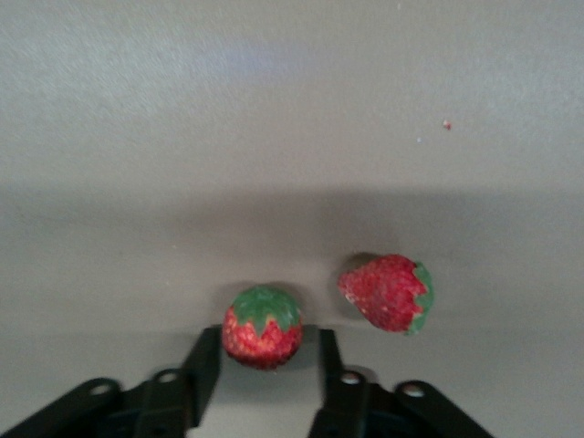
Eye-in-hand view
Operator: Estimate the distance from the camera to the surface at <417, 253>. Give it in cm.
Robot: About 15.3 cm
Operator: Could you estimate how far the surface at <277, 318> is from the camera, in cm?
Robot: About 13.1 cm
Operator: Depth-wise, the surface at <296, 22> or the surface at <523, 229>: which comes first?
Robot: The surface at <296, 22>
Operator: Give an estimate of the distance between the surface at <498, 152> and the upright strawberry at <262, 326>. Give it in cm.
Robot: About 11.8 cm
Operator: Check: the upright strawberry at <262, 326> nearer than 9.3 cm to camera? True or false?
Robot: False
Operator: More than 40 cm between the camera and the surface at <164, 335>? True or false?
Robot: False
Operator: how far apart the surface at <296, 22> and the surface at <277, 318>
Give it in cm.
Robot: About 11.1 cm
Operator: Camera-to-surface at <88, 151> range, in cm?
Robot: About 13.9 cm
